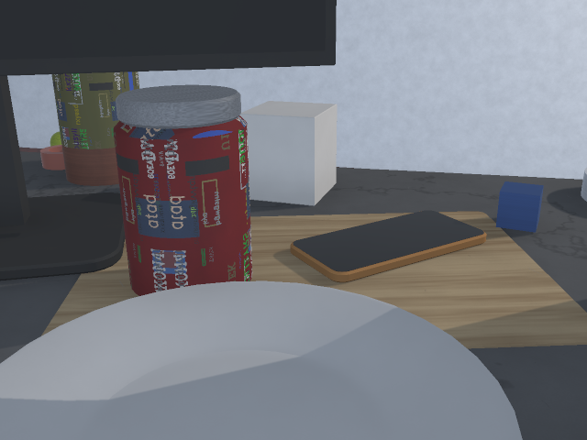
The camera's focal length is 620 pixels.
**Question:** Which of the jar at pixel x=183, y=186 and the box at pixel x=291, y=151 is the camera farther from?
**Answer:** box

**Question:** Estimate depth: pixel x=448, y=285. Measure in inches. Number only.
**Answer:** 16.7

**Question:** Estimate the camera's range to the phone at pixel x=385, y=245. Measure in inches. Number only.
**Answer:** 18.5

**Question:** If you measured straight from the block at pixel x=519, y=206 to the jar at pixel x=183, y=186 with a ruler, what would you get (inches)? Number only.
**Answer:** 11.6

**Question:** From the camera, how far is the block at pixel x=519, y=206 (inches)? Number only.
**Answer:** 20.2

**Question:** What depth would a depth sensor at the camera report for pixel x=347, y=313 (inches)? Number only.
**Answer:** 14.0

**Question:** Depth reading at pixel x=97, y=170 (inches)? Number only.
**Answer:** 25.7

